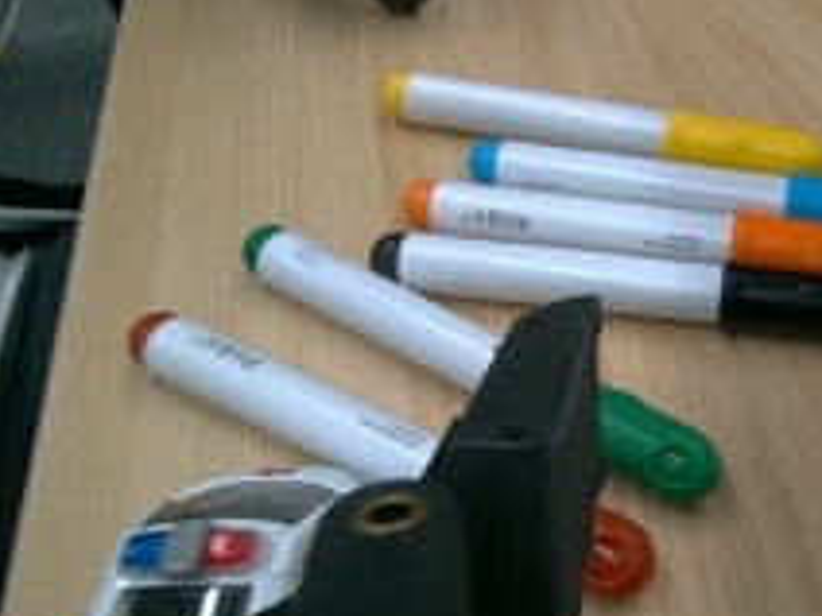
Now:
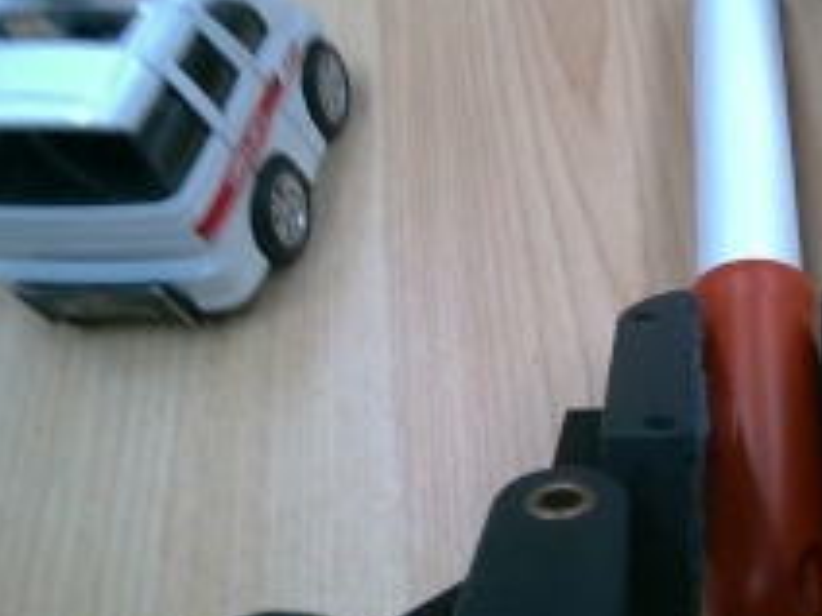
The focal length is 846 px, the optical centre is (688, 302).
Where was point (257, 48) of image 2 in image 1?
hidden
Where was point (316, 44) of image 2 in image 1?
hidden
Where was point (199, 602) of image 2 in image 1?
out of view
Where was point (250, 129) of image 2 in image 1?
out of view
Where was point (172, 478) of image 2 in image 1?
out of view
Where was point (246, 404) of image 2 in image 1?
out of view
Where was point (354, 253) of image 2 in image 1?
out of view
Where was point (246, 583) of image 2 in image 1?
out of view
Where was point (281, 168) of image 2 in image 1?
out of view
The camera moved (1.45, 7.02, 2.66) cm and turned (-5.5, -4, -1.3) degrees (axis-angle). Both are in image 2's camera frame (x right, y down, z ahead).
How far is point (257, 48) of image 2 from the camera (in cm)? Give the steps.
In image 1: hidden, so can't triangulate
Depth ≈ 12.9 cm
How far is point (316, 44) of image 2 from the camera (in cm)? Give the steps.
In image 1: hidden, so can't triangulate
Depth ≈ 14.4 cm
